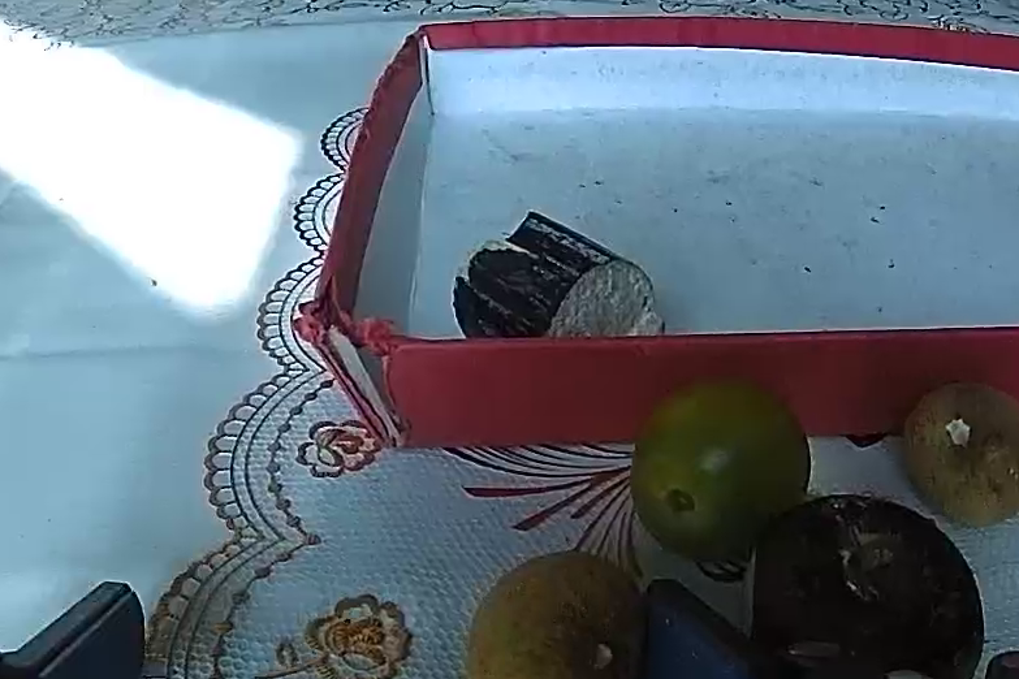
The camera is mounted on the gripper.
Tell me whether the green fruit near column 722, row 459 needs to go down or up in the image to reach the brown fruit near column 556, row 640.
down
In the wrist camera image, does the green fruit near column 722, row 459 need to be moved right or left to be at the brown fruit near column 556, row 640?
left
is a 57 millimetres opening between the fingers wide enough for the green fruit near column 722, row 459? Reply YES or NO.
YES
